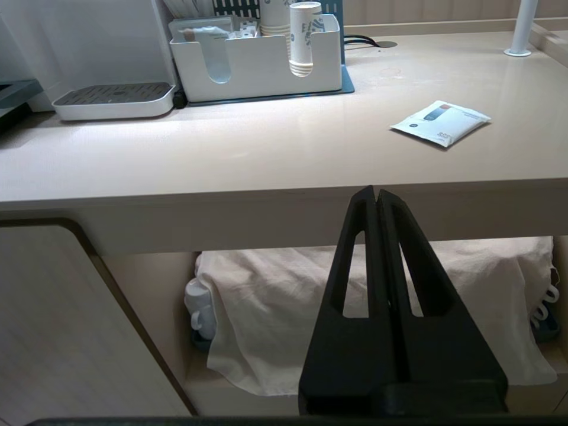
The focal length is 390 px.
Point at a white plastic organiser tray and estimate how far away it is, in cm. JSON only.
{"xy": [262, 77], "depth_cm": 66.4}
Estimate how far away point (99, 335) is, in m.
0.635
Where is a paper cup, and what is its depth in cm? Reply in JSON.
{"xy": [307, 22], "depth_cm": 62.9}
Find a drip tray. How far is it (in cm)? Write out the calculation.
Position in the image: (141, 99)
Edges: (52, 104), (171, 98)
Span in pixels = √((171 - 52)² + (104 - 98)²) = 119 px
Physical span ≈ 19.3 cm
Distance from the camera = focal length · physical span / span in pixels = 390 · 19.3 / 119 = 63.3 cm
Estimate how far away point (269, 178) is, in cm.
48.1
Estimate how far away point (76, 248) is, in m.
0.508
